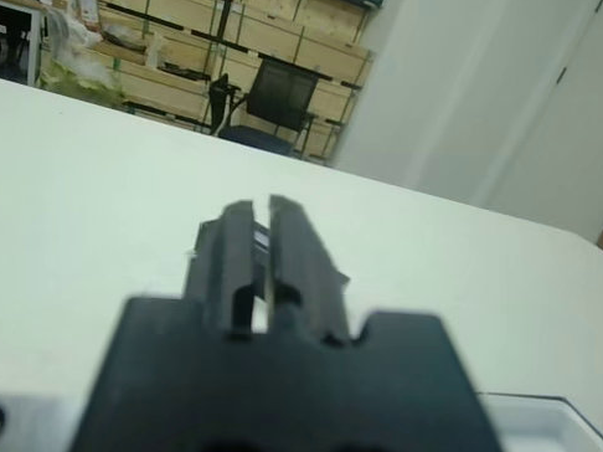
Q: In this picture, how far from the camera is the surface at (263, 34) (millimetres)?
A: The surface at (263, 34) sits about 2545 mm away.
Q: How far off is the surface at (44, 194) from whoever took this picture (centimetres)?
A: Its depth is about 28.3 cm.
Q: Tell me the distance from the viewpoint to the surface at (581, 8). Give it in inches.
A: About 103.9 in from the camera.
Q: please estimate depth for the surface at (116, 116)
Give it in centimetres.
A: Roughly 56.3 cm.
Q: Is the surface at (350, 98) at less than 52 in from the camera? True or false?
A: False
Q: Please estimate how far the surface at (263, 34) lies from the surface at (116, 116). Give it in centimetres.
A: approx 228.8 cm
